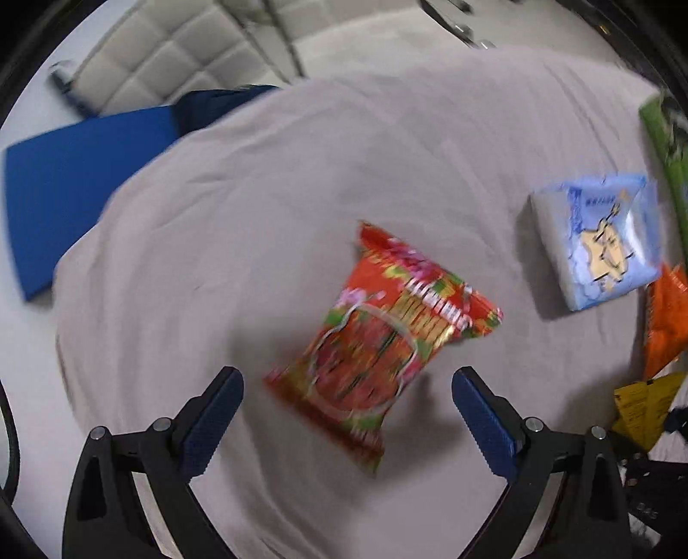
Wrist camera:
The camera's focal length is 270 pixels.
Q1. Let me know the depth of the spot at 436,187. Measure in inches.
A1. 5.1 inches

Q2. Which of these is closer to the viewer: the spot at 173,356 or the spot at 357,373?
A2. The spot at 357,373

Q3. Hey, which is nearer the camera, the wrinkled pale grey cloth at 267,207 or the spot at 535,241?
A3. The spot at 535,241

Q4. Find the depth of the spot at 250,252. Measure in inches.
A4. 5.9 inches

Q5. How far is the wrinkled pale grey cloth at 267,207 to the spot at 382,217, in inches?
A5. 2.7 inches

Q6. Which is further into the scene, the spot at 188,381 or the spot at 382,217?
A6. The spot at 188,381

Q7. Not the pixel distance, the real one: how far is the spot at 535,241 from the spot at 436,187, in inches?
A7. 2.5 inches

